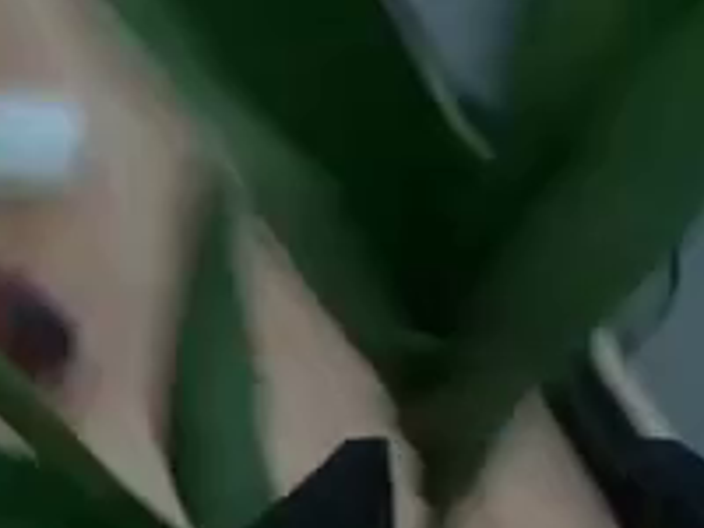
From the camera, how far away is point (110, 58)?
1.553 feet

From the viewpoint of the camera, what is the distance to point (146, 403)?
390 millimetres

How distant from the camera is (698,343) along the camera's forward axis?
145.0cm

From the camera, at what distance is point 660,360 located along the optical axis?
1.43 metres

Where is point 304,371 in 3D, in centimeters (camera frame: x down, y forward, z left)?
(3.9, 41.2, 1.6)

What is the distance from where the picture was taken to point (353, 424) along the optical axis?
1.329ft

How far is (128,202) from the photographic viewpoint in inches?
17.21

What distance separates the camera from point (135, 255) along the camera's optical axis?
426 millimetres

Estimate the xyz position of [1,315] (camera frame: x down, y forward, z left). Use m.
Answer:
(0.017, 0.377, 0.113)

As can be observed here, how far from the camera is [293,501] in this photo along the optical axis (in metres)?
0.09

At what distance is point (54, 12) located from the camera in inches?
18.93
